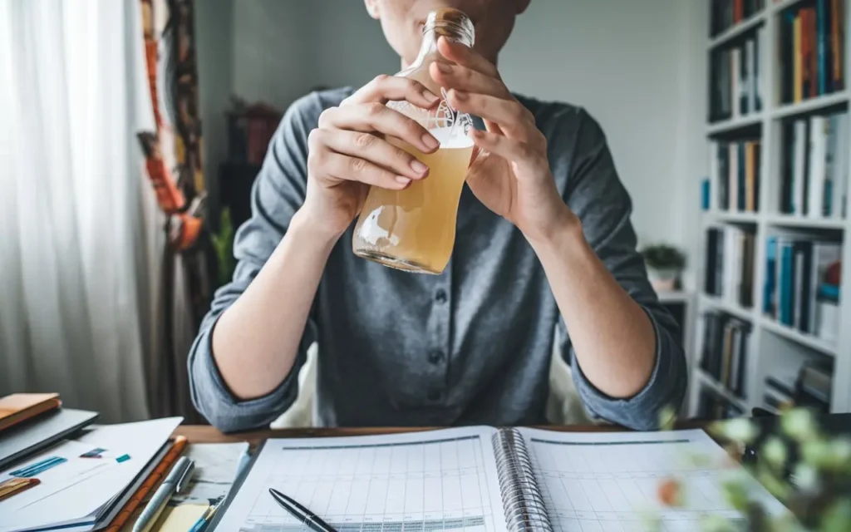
the glass bottle at pixel (429,198) depth (from camera)	53.0 centimeters
closer to camera (the book at pixel (484,482) vs point (284,325))	the book at pixel (484,482)
farther target (point (420,2), point (330,131))	point (420,2)
point (407,170) camera range	49.2 centimeters
est. distance the book at pixel (484,482) to the glass bottle at pixel (429,198)	24.0 centimeters
